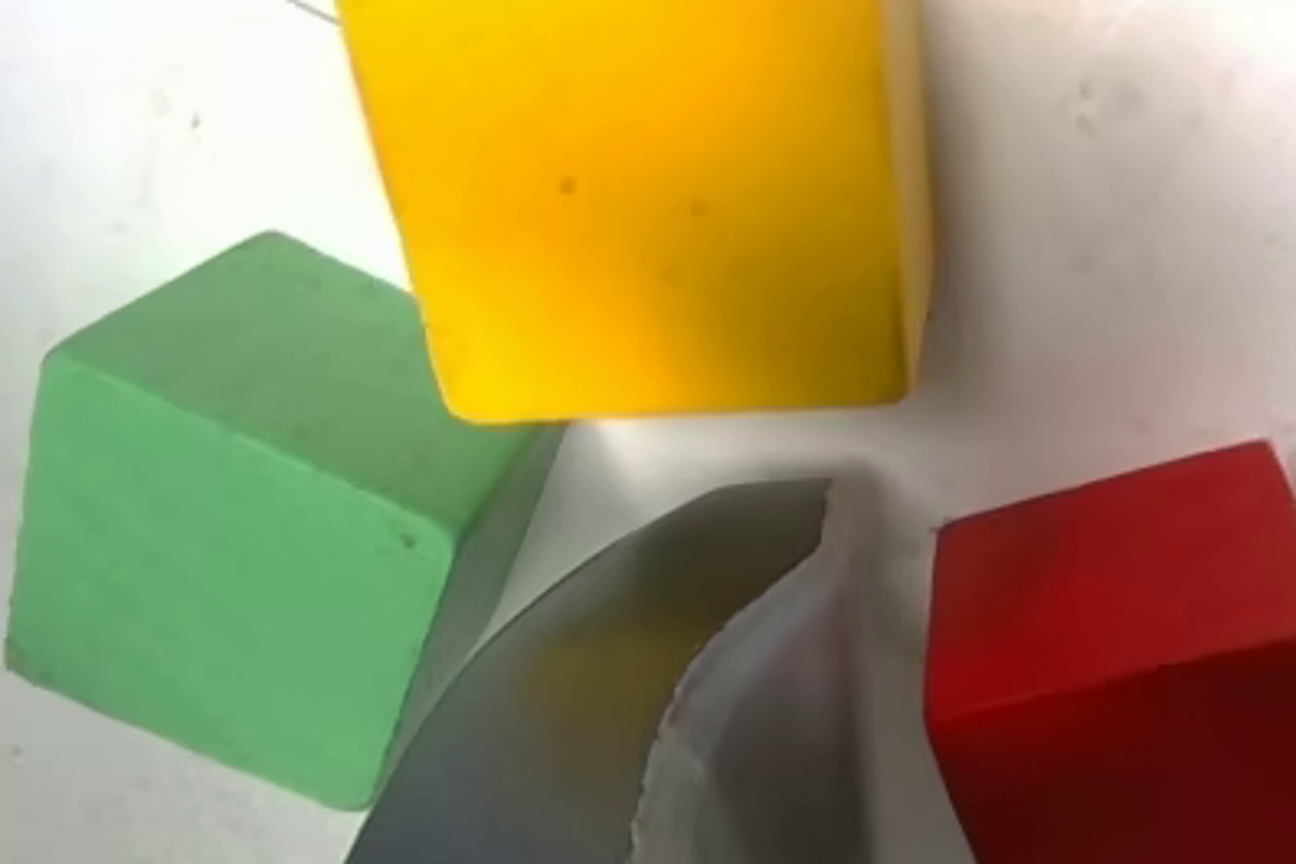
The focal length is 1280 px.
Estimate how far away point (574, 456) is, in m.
0.154
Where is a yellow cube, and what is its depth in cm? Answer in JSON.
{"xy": [633, 135], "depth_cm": 9.5}
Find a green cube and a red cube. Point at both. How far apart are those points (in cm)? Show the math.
Green cube: at (227, 522), depth ≈ 11.8 cm
Red cube: at (1160, 718), depth ≈ 11.7 cm
Difference across the image ≈ 8.8 cm
Depth difference = 11.8 − 11.7 = 0.1 cm
Distance = √(difference across the image² + depth difference²) = √(8.8² + 0.1²) = 8.8 cm
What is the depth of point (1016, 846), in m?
0.124
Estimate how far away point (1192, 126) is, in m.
0.127
